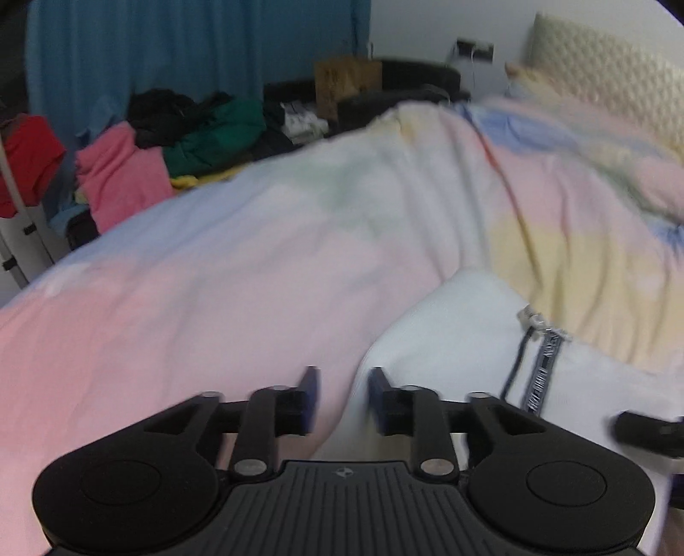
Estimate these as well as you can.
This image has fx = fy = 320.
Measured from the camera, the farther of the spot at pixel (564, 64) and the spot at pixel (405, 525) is the spot at pixel (564, 64).
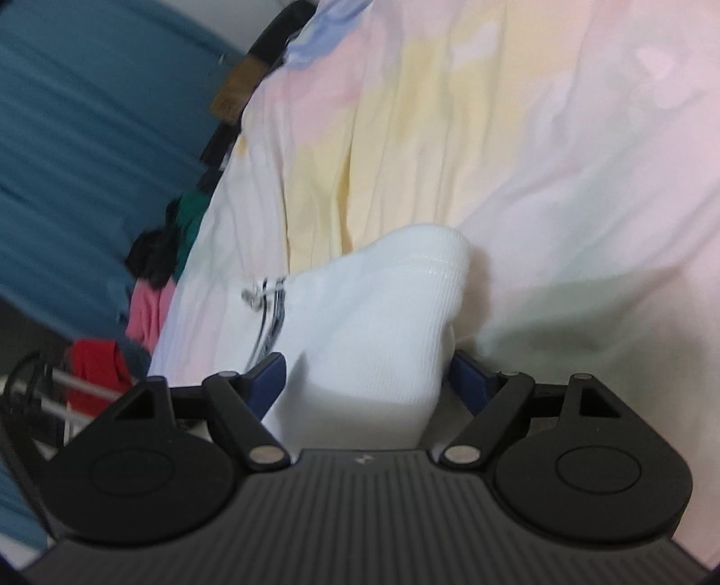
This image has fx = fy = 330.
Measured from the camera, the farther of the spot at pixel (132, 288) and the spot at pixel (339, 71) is the spot at pixel (132, 288).
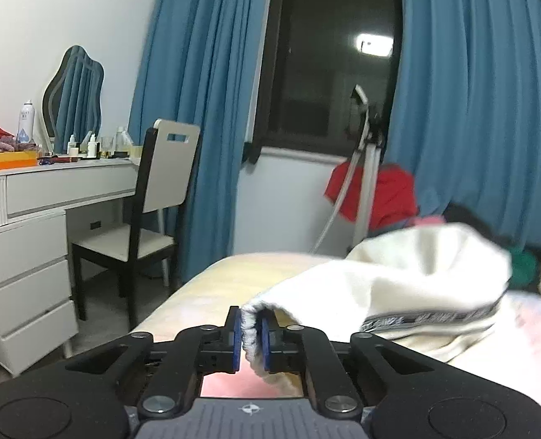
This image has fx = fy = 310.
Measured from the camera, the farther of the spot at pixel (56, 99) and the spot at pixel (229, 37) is the spot at pixel (229, 37).
